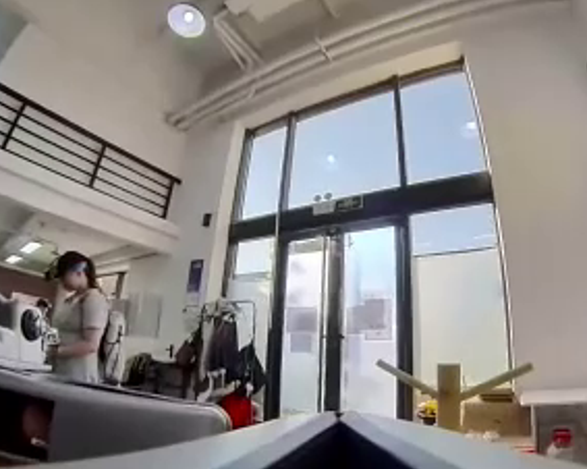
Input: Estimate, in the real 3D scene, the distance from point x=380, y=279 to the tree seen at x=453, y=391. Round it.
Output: approx 3.0 m
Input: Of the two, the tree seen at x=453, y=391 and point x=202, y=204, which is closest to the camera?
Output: Closer: the tree seen at x=453, y=391
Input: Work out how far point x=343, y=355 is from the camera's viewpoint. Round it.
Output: I'd estimate 3.1 m.
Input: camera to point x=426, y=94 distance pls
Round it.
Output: Somewhere near 3.5 m.
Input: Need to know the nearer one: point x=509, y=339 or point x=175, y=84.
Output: Point x=509, y=339 is closest.
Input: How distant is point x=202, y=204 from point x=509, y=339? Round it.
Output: Around 4.3 m.
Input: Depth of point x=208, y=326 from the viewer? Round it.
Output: Point x=208, y=326 sits about 3.7 m away.
